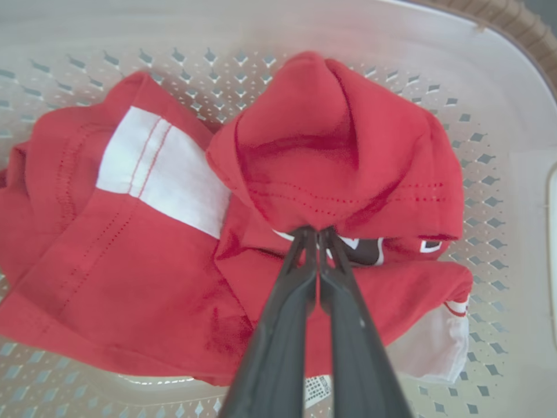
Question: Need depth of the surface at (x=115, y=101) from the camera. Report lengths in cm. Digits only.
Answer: 14.3

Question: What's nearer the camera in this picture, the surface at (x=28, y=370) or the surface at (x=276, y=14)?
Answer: surface at (x=276, y=14)

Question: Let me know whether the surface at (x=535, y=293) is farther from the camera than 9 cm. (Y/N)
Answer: Y.

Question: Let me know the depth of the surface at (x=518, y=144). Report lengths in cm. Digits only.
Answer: 13.4

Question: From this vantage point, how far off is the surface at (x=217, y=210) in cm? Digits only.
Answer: 15.2

